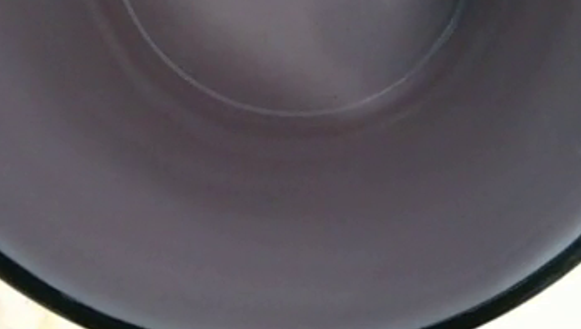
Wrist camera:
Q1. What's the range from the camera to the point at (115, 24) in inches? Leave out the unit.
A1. 5.2

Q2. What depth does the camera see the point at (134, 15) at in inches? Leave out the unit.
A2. 5.4

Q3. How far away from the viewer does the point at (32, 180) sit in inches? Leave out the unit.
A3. 3.7

